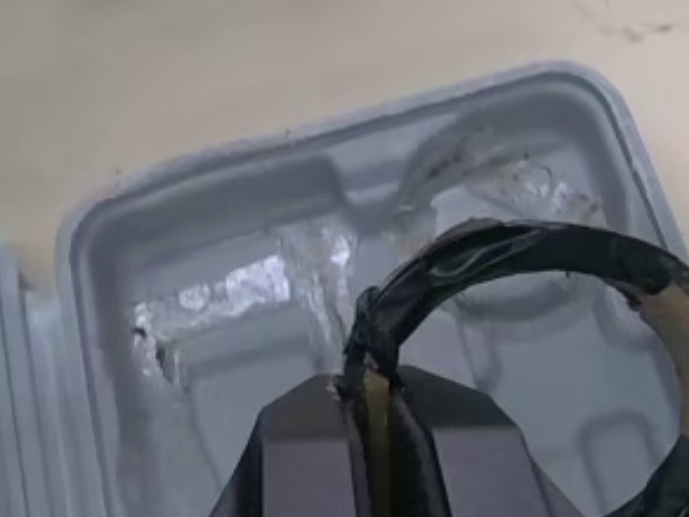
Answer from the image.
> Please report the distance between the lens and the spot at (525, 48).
22.2cm
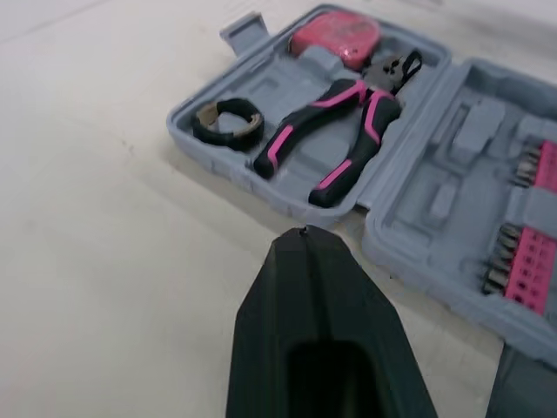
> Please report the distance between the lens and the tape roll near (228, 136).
19.2cm
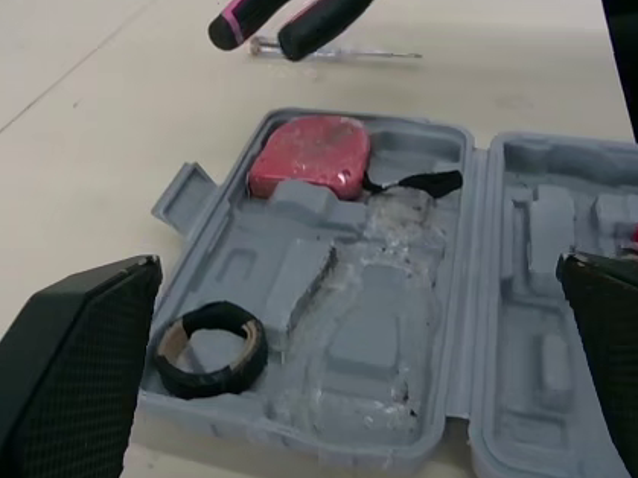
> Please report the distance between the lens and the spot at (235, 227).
29.2cm
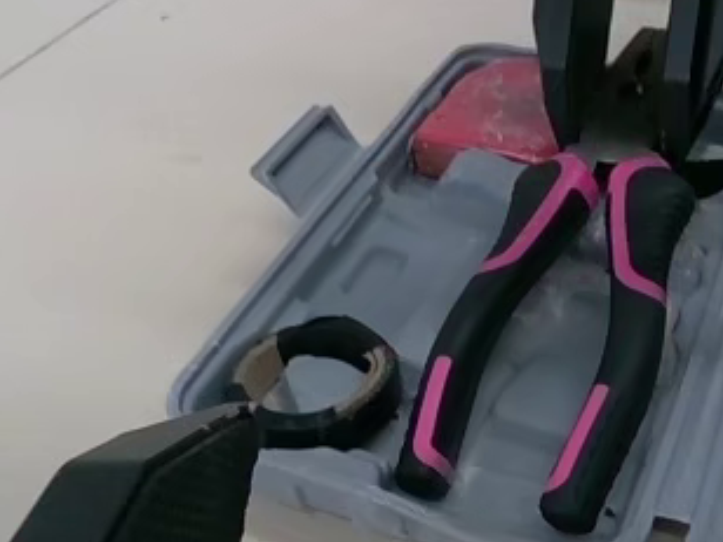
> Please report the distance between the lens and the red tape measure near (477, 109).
31.5cm
